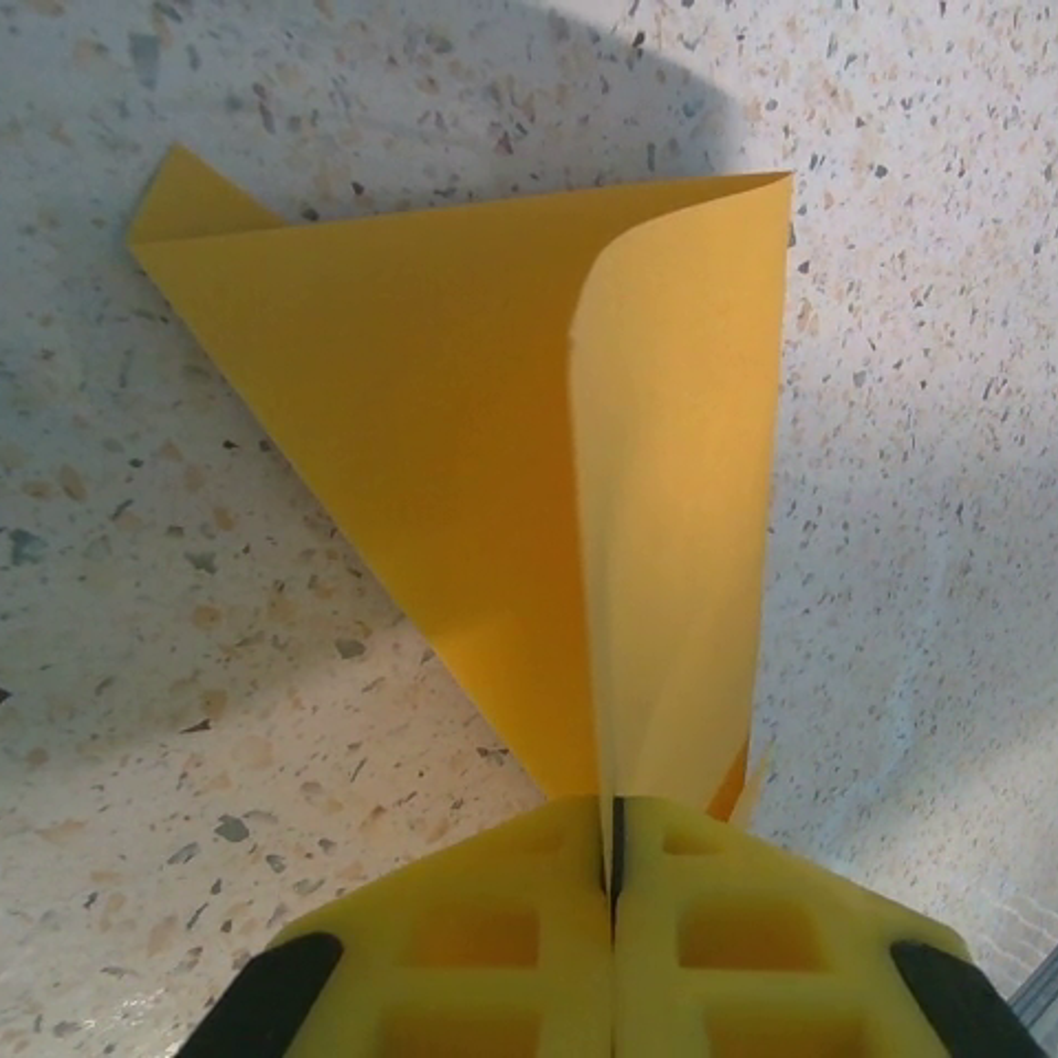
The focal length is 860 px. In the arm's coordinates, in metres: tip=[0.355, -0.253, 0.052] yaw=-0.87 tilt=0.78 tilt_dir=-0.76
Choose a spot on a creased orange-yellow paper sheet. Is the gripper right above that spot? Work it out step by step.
Creased orange-yellow paper sheet: at (521, 391)
Where the gripper would land: (411, 691)
Gap right in the picture ≈ 0.010 m
Gap up in the picture ≈ 0.044 m
Picture right, in the arm's axes = (cos(yaw), sin(yaw)) = (cos(-0.87), sin(-0.87)) = (0.645, -0.764)
Picture up, in the arm's axes = (-sin(yaw), cos(yaw)) = (0.764, 0.645)
Move = gap right × picture right + gap up × picture up = 0.010 × (0.645, -0.764) + 0.044 × (0.764, 0.645) = (0.040, 0.021) m
New position = tip + move = (0.355, -0.253) + (0.040, 0.021) = (0.395, -0.232) m
Length of the move = √(0.040² + 0.021²) = 0.045 m
Lined up (within 0.02 m)? 0.045 ≥ 0.02, so no
